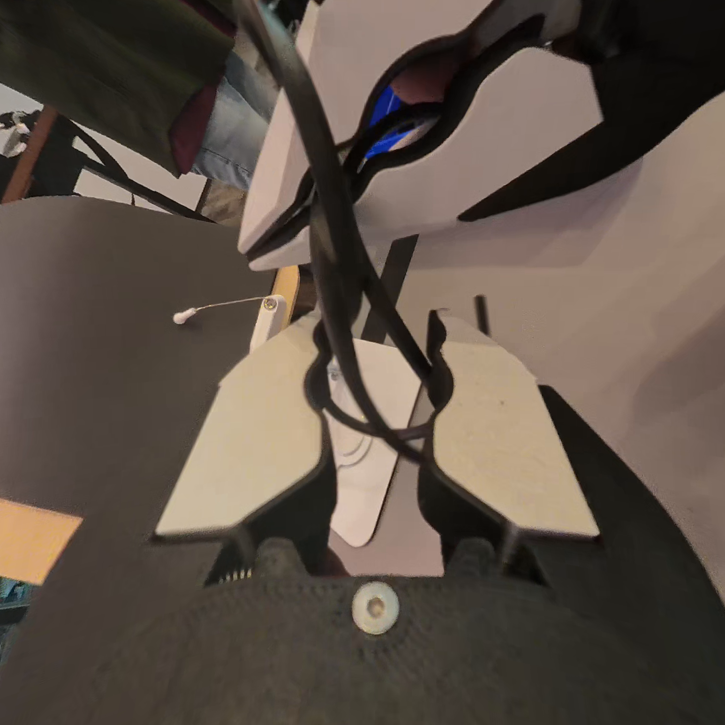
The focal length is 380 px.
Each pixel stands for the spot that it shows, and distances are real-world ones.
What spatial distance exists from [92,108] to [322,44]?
0.99 metres

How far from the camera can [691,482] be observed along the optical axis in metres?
0.24

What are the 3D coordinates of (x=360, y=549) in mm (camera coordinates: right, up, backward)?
(0, -204, -427)

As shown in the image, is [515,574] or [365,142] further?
[365,142]

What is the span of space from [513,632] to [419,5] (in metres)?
0.11

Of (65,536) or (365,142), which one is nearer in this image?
(365,142)

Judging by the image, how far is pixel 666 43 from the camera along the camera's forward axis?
7.6cm

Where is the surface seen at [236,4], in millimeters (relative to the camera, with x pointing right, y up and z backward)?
(-26, 74, -75)

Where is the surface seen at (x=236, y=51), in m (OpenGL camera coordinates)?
(-0.296, 0.741, -0.876)

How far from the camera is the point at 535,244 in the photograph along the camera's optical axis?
361 millimetres

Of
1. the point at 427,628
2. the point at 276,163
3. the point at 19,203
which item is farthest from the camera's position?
the point at 19,203

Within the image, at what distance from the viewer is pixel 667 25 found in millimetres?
74

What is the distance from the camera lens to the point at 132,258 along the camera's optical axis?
37.7 cm

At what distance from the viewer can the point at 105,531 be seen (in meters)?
0.07

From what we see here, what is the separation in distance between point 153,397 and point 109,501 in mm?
314

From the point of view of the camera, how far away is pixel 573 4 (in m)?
0.09

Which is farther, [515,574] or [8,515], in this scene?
[8,515]

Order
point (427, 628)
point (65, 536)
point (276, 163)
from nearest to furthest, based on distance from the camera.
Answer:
point (427, 628) < point (276, 163) < point (65, 536)

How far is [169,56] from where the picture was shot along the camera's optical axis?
762 mm

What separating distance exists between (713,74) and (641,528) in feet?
0.34

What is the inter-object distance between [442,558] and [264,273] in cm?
31.5

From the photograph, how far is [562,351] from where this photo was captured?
1.044 feet

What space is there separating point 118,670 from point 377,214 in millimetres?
98
